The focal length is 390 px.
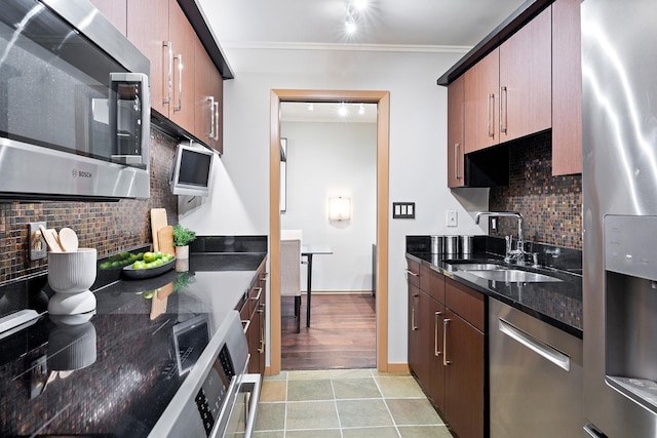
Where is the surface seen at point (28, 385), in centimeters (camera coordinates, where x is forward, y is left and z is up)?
(75, 57, -32)

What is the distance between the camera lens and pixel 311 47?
2.87 meters

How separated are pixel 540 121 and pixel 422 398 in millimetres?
1796

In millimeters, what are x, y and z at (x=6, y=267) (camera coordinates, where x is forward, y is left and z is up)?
(1190, 977, -146)

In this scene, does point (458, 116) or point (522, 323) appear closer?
point (522, 323)

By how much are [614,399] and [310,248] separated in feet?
11.8

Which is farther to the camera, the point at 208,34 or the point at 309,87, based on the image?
the point at 309,87

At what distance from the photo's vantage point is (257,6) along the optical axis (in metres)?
2.36

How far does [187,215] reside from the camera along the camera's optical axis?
284cm

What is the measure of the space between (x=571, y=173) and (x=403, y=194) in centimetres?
138

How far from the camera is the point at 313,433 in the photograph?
83.9 inches

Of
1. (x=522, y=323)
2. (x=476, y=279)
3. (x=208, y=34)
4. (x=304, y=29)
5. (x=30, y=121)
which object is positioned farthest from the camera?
(x=304, y=29)

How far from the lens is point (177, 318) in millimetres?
1182

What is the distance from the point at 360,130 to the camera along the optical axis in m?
5.57

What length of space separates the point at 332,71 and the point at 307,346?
2282 mm

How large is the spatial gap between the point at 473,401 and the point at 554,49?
1596mm

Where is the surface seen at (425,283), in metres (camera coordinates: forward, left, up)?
(2.50, -0.62, -0.41)

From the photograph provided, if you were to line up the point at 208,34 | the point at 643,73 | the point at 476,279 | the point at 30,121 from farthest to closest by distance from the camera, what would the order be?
the point at 208,34 → the point at 476,279 → the point at 643,73 → the point at 30,121

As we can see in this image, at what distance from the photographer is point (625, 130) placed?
0.88 meters

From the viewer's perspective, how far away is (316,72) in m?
2.89

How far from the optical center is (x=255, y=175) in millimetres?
2867

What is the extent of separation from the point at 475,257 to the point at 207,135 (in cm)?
195

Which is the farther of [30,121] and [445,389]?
[445,389]
